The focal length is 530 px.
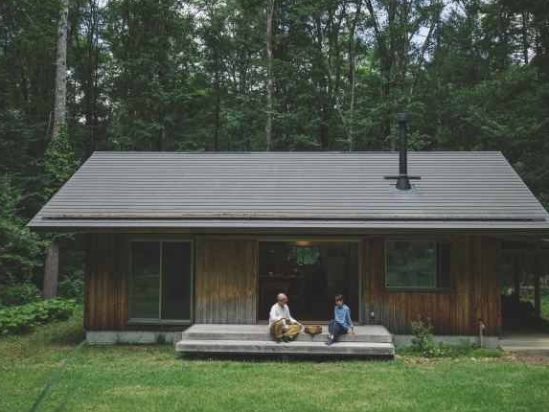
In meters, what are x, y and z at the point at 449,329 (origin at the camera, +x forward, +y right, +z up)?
(11.08, 3.70, -2.59)

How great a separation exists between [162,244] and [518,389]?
24.4 ft

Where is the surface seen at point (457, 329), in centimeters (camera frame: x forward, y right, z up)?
(1107, 386, -259)

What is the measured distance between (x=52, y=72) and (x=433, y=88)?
61.3 ft

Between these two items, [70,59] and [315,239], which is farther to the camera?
[70,59]

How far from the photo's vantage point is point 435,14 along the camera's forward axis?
912 inches

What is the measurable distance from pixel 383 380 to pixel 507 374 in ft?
7.17

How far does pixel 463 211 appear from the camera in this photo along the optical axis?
1117 centimetres

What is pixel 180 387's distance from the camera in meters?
8.13

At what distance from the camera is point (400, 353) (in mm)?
10534

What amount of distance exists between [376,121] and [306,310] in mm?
11151

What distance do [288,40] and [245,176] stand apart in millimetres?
13519

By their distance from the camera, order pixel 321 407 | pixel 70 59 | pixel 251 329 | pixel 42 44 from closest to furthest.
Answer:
pixel 321 407
pixel 251 329
pixel 42 44
pixel 70 59

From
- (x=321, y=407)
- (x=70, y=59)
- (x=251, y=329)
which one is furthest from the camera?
(x=70, y=59)

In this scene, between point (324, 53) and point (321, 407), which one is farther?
point (324, 53)

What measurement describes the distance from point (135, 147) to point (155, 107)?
6.87 feet

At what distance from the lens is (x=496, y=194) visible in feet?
39.4

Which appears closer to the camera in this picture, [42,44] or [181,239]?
[181,239]

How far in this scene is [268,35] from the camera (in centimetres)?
2234

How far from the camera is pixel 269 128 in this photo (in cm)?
2210

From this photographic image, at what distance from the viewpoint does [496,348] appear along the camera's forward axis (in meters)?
10.8

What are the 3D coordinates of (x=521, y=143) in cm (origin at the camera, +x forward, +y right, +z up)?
(2201, 1043, 265)

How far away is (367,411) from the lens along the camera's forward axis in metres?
6.94
